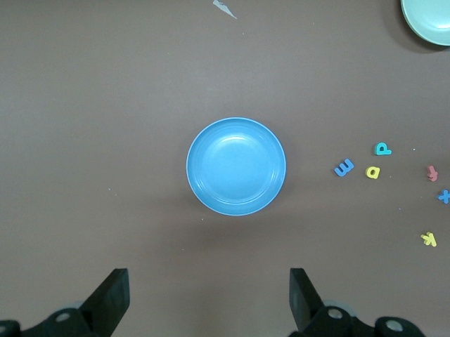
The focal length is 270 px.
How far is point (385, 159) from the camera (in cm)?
56.3
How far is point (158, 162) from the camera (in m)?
0.561
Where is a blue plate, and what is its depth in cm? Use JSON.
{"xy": [236, 159], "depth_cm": 55.5}
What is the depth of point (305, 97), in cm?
54.2
